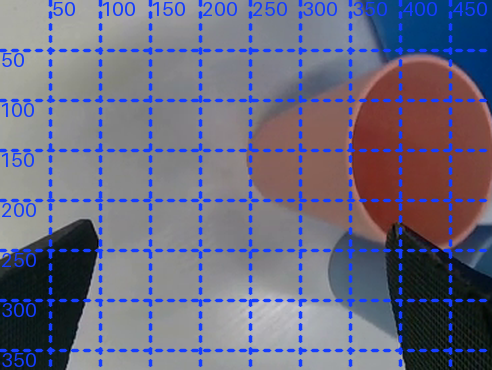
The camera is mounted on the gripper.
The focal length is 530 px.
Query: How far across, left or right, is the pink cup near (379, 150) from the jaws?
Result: Right 7.1 cm.
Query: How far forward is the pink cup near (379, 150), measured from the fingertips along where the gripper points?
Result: 11.0 cm.
